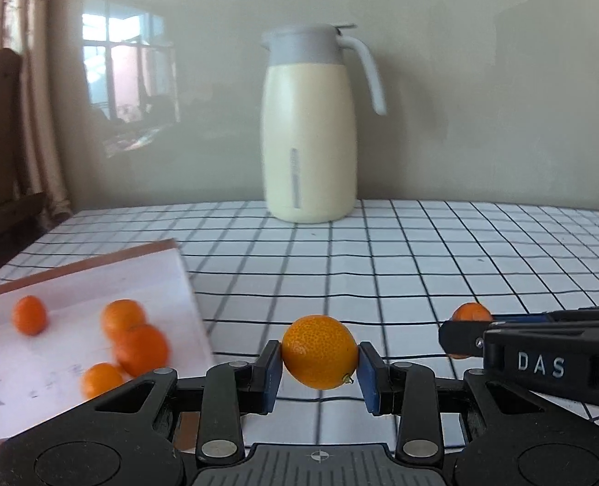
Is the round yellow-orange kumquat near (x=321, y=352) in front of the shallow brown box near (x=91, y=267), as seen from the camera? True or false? true
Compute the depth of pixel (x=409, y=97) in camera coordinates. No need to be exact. 51cm, roughly.
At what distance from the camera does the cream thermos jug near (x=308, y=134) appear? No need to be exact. About 42cm.
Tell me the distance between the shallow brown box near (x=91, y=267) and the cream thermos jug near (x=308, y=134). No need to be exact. About 30cm, straight-line.
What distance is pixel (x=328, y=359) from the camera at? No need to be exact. It's about 13cm away.
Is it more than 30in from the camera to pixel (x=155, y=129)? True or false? false
